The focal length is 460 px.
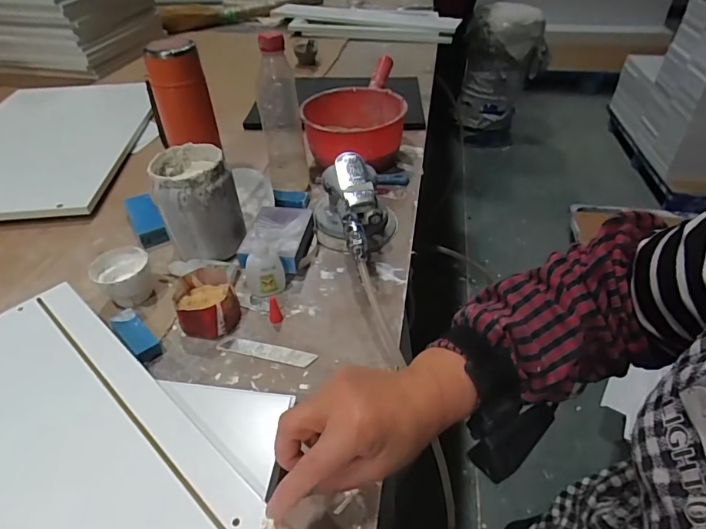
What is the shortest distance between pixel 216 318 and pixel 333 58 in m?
0.981

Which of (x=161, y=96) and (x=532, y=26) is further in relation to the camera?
(x=532, y=26)

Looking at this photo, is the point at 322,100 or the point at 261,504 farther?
the point at 322,100

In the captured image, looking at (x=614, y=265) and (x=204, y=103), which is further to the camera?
(x=204, y=103)

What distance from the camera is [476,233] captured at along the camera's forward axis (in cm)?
204.8

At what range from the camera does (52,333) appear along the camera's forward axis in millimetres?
443

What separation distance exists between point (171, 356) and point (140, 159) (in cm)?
47.3

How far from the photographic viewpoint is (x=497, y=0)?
7.992 feet

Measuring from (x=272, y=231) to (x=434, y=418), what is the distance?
0.325 metres

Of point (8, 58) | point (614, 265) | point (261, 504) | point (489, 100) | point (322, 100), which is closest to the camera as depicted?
point (261, 504)

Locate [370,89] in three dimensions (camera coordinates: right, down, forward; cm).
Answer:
(3.0, -30.3, 79.0)

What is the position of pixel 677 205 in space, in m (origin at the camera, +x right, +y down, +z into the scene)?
(1.402, -0.257, 1.969)

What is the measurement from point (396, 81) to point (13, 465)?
93.9 cm

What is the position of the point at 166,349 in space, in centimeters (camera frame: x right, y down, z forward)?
(-19.3, 8.9, 47.4)

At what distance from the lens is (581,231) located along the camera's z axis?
1788 mm

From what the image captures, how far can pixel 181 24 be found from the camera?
1440mm

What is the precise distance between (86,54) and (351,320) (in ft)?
3.327

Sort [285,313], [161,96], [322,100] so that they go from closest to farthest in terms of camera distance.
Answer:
[285,313] < [161,96] < [322,100]

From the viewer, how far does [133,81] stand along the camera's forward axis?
1.043 m

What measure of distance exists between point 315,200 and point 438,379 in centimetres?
42.6

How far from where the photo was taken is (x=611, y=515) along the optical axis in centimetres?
34.1

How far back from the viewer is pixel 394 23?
1412 millimetres

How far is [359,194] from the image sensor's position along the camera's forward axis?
539 mm
